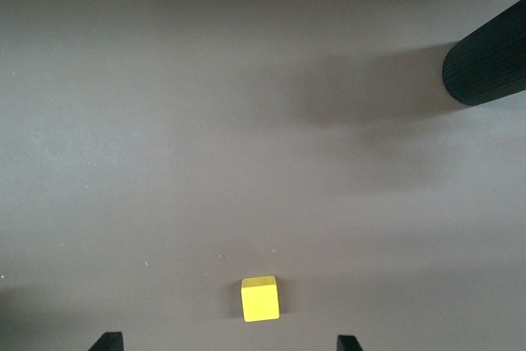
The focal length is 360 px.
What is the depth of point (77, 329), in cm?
55.5
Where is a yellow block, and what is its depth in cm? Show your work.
Location: (258, 290)
Endpoints: (257, 277), (262, 320)
Span in the image = √((262 - 257)² + (320 - 277)²) = 43 px
Physical span ≈ 6.1 cm
Distance from the camera = focal length × physical span / span in the image = 360 × 6.1 / 43 = 51.1 cm
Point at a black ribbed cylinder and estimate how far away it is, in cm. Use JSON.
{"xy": [505, 59], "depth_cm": 38.9}
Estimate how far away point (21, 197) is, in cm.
53.3
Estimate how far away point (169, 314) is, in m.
0.553
